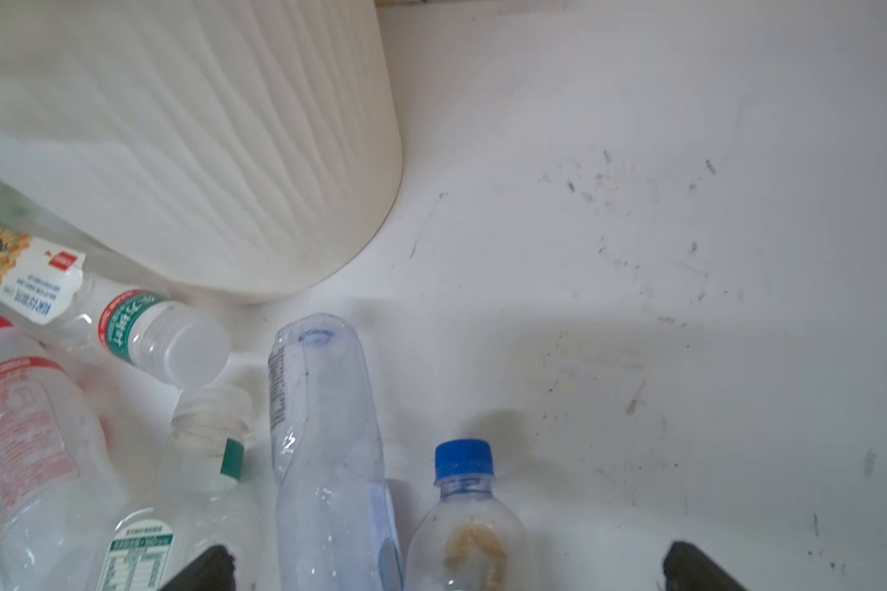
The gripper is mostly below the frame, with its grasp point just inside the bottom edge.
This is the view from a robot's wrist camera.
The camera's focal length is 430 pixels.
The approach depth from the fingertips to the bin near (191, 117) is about 5.4 inches.
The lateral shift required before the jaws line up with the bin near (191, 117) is 4.2 inches left.
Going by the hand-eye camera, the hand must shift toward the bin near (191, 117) up.
